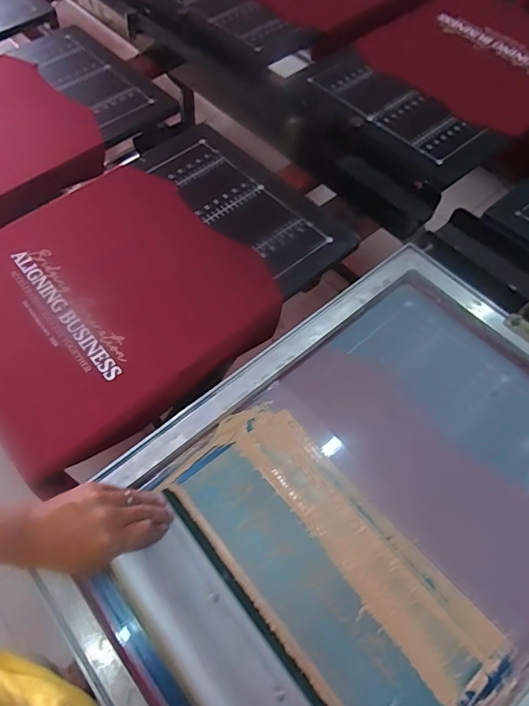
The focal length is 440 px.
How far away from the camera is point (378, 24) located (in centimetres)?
105.4

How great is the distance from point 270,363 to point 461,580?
1.055 feet

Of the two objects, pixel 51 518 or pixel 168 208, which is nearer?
pixel 51 518

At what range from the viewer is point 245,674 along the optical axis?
1.240 feet

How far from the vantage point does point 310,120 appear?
0.79 m

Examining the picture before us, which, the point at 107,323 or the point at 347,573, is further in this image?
the point at 107,323

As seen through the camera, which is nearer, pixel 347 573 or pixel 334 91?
pixel 347 573

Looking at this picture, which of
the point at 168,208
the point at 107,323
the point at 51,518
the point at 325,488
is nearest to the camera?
the point at 51,518

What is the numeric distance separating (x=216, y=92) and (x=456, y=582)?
995 mm

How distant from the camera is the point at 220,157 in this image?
80.0 cm

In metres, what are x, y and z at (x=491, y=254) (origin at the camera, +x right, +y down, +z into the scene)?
(0.336, -0.144, 0.726)

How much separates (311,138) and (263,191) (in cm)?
13.2

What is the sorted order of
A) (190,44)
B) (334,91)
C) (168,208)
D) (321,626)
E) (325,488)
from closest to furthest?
(321,626) < (325,488) < (168,208) < (334,91) < (190,44)

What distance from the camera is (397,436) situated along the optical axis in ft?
1.90

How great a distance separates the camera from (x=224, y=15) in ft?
3.40

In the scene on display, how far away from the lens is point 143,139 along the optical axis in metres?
0.84

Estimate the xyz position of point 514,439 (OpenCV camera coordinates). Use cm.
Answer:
(30.2, 10.9, 58.0)

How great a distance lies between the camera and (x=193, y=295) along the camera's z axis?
0.67 meters

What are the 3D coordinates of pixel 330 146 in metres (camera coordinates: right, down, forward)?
(0.106, -0.351, 0.807)

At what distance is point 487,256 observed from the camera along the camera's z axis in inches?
28.60

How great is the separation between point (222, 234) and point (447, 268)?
0.34 metres

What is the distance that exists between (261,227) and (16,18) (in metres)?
0.82

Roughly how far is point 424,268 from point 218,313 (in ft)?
0.99
